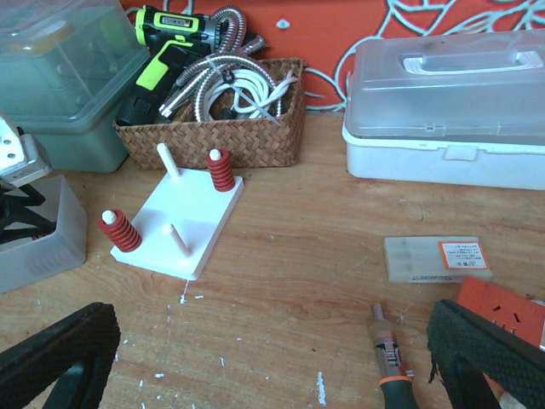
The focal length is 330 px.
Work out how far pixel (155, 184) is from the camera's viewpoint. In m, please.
0.505 m

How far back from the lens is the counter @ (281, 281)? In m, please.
0.369 m

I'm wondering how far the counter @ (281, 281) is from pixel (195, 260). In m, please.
0.103 m

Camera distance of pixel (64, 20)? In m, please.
0.419 m

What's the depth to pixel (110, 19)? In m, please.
0.477 m

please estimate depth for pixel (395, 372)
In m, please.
0.274 m

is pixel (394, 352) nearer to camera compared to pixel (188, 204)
yes

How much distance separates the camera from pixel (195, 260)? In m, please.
0.386 m

